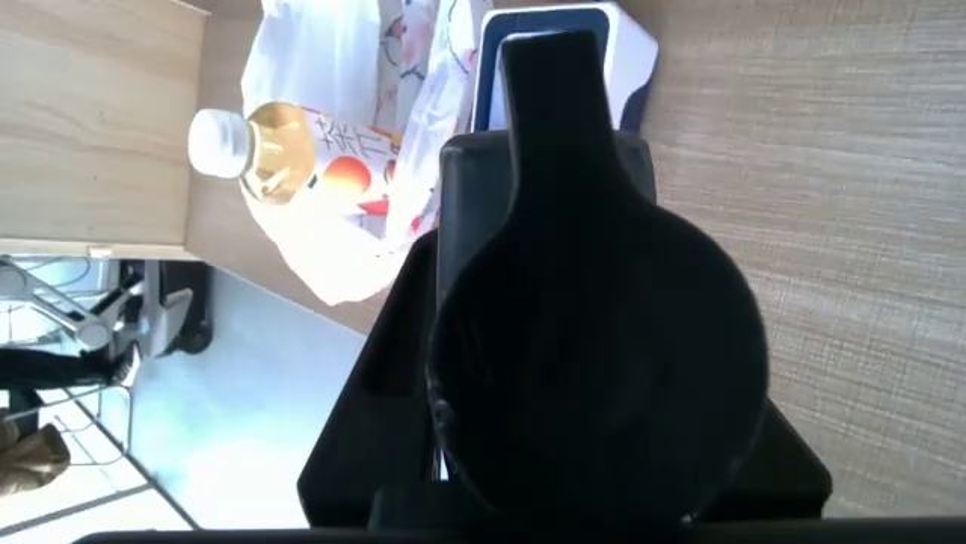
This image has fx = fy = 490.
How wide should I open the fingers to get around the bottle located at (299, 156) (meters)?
0.064 m
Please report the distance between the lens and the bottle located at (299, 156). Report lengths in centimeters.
32.1 cm
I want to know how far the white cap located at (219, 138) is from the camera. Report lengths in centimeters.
29.5 cm
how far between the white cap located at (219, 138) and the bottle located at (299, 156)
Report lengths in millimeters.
47 mm
